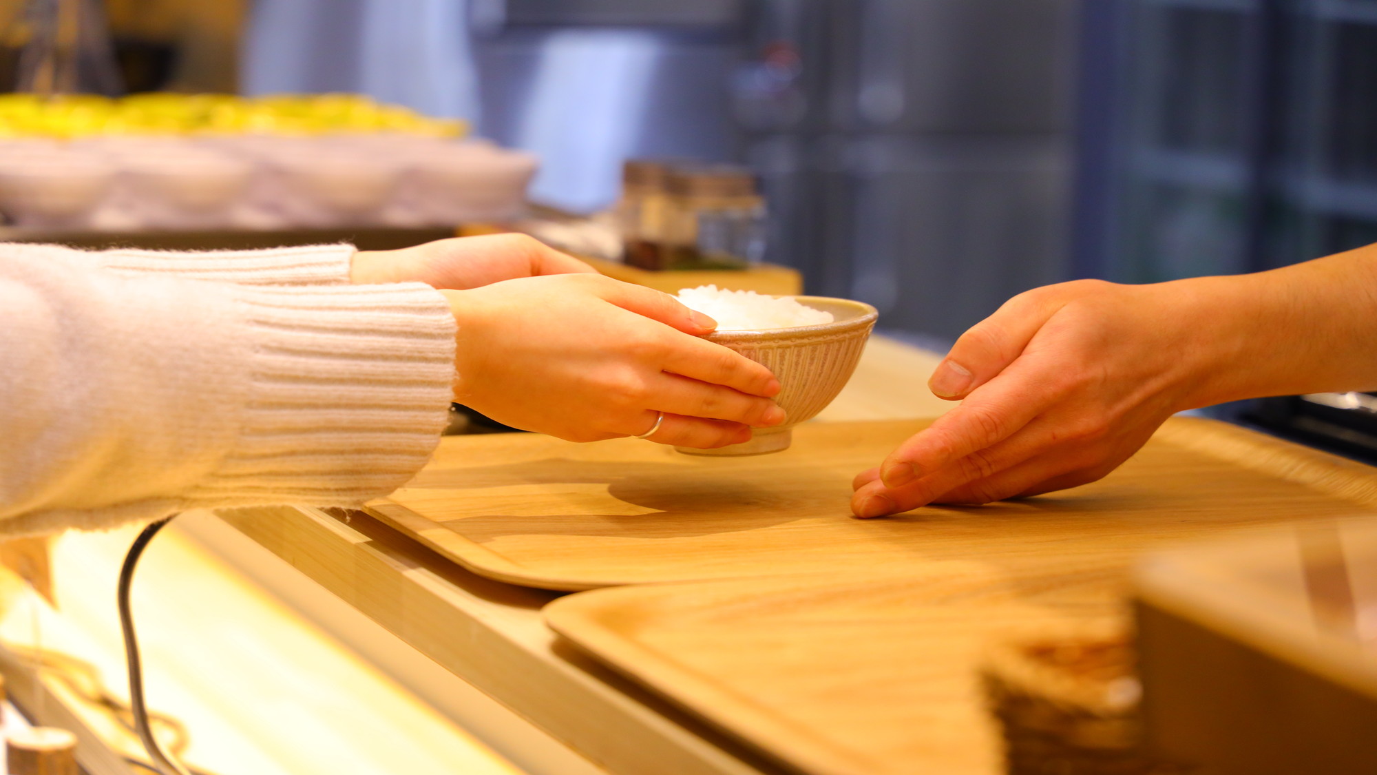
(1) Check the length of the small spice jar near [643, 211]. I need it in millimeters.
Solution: Approximately 77 millimeters.
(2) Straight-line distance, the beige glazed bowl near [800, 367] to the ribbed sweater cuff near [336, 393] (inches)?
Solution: Approximately 7.3 inches.
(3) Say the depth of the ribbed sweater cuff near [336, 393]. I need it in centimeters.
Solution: Approximately 71.9 centimeters.
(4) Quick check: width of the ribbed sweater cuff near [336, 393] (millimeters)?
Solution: Approximately 90 millimeters.
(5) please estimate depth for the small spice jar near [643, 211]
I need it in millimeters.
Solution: Approximately 1407 millimeters.
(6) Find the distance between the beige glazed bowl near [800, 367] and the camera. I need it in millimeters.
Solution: Approximately 788 millimeters.
